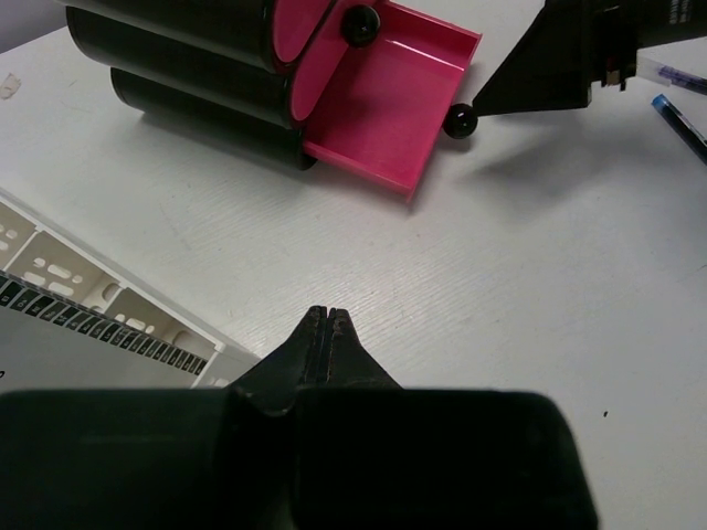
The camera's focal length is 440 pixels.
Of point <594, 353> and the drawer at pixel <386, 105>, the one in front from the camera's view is point <594, 353>.
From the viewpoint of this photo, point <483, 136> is 40.2 cm away.
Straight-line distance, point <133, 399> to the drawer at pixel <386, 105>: 41.3 cm.
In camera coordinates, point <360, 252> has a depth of 37.4 cm.
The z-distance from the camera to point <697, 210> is 36.7 cm.
